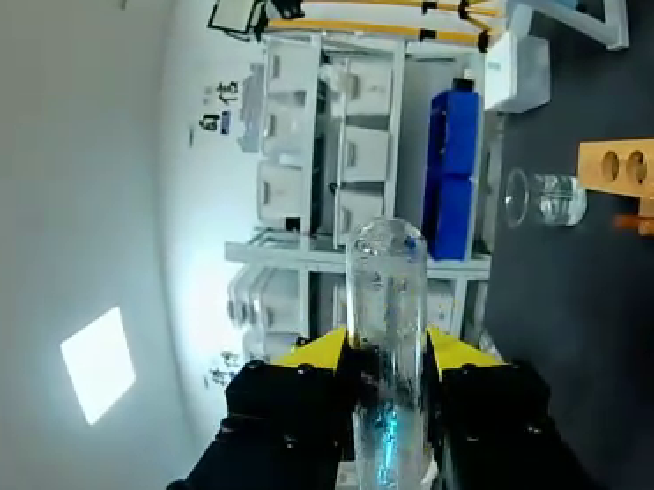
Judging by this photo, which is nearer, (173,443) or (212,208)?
(212,208)

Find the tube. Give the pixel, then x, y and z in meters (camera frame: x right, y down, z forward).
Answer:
(386, 312), at (0.018, 0.022, 0.116)

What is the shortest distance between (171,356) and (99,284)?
1.155m

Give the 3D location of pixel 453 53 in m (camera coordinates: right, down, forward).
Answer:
(0.736, -1.142, 1.920)

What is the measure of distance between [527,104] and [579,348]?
13.91 inches

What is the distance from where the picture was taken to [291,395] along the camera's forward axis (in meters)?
0.105

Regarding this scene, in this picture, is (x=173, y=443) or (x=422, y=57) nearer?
(x=422, y=57)

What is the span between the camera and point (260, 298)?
2.036 m

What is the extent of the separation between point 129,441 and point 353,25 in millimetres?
3073

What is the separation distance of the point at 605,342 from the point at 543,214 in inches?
6.25

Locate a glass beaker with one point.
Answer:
[545, 200]

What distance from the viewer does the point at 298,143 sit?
185.4cm

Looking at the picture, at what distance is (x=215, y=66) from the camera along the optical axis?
7.508 ft

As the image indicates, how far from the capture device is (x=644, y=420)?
206 millimetres

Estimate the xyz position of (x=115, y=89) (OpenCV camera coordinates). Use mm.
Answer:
(-1369, -896, 1909)

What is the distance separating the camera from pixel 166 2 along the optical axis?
213.4 cm

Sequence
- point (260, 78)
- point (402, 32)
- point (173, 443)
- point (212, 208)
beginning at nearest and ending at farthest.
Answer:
point (402, 32) < point (260, 78) < point (212, 208) < point (173, 443)

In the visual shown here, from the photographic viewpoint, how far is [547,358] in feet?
1.372

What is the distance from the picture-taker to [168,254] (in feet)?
8.862
